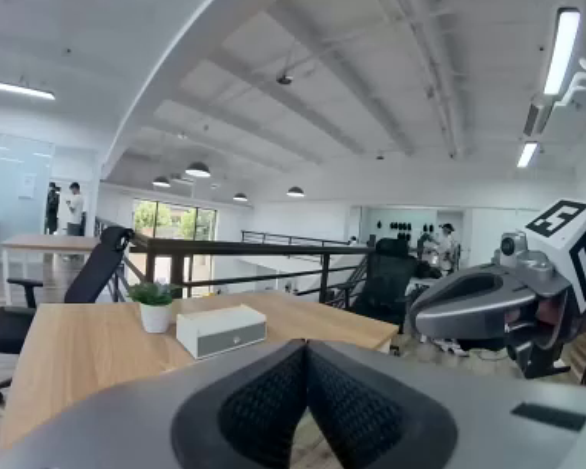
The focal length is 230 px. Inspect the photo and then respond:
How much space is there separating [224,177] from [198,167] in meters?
2.446

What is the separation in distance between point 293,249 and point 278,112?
3.693 meters

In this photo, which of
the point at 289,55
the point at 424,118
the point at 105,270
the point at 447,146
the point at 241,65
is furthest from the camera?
the point at 447,146

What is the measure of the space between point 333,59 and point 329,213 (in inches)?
152.69

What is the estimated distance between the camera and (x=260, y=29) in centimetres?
242.0

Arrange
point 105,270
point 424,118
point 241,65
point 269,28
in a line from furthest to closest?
point 424,118, point 241,65, point 269,28, point 105,270

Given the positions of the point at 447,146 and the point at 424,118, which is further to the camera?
the point at 447,146

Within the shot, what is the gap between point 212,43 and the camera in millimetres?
1128

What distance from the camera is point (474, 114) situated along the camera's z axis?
315.3 cm

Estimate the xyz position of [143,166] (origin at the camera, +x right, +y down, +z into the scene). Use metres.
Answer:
(-4.141, -1.860, 5.702)

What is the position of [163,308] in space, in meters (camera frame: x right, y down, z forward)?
(-0.406, 0.233, 0.664)

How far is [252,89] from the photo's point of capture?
146.39 inches

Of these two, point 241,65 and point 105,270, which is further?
point 241,65

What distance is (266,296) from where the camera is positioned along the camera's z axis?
1.256 metres

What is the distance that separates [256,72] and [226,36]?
2.754m

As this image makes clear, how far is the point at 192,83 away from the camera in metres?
3.574

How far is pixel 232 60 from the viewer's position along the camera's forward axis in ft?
9.983

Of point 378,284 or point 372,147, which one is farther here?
point 372,147

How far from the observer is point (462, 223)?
4688 mm

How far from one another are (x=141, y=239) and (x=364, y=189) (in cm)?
554.0

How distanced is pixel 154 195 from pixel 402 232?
260.92 inches

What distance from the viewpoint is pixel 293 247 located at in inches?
72.10

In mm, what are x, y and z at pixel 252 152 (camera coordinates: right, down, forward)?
(-1138, -2269, 6180)
